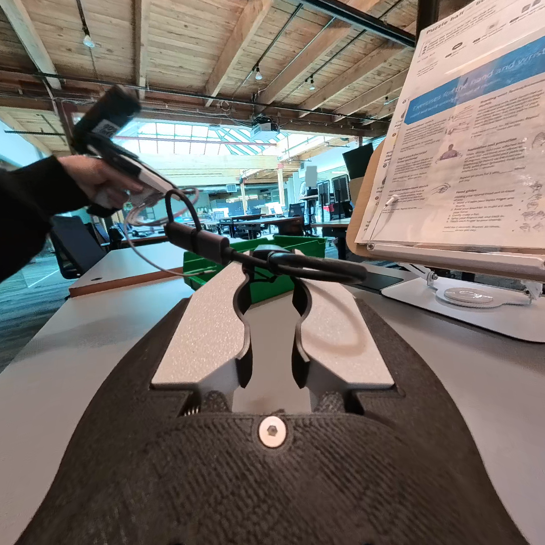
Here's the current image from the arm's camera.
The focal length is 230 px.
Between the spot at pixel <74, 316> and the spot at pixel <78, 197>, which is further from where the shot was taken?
spot at pixel <74, 316>
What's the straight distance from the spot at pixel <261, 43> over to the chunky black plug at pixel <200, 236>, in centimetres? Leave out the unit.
499
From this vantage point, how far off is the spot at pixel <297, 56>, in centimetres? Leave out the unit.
397
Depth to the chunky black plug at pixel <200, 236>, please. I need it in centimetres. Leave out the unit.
13
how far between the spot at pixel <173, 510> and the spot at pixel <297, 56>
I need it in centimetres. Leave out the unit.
548
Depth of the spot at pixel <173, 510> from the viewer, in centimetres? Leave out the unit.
4
